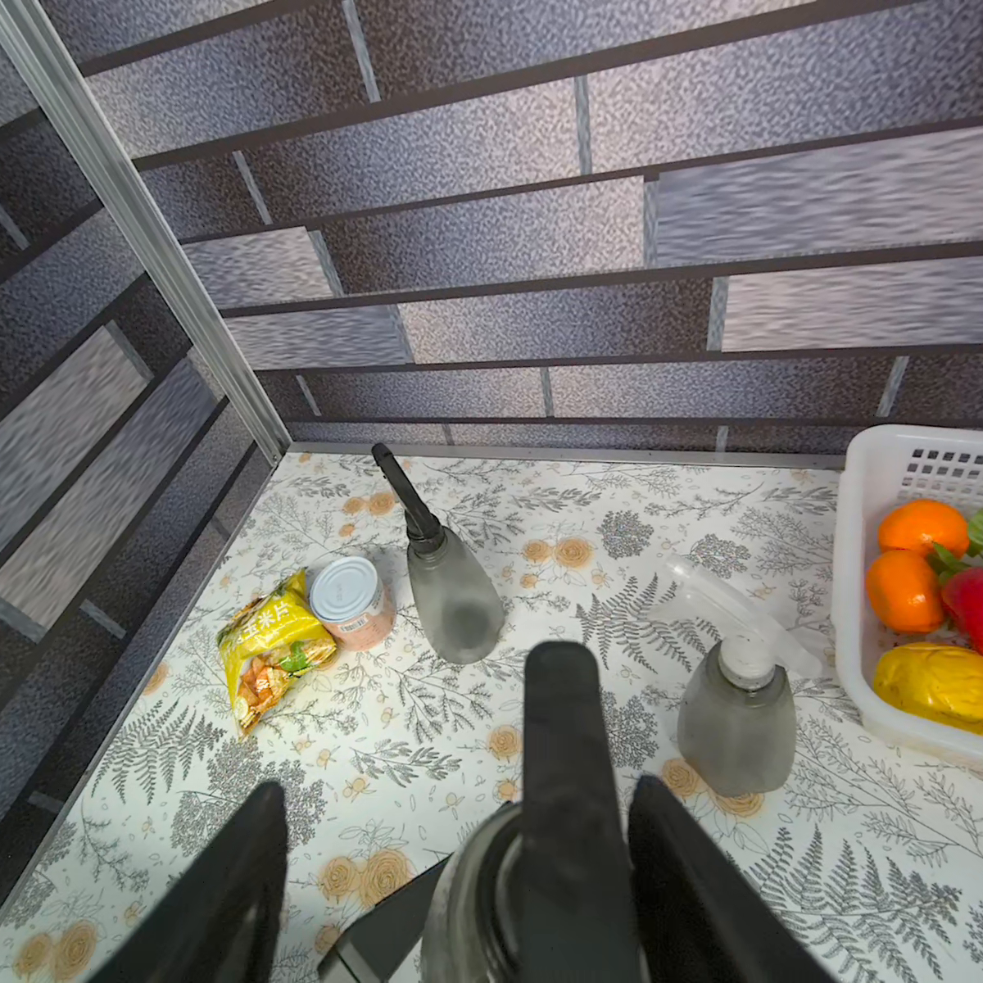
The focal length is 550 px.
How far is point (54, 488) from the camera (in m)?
0.584
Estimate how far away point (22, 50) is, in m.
0.525
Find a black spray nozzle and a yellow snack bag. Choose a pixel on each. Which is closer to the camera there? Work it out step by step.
Black spray nozzle: at (425, 530), depth ≈ 45.4 cm
Yellow snack bag: at (273, 643), depth ≈ 57.3 cm
Compare the depths: 45.4 < 57.3
Closer to the camera: black spray nozzle
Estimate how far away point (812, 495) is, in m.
0.582
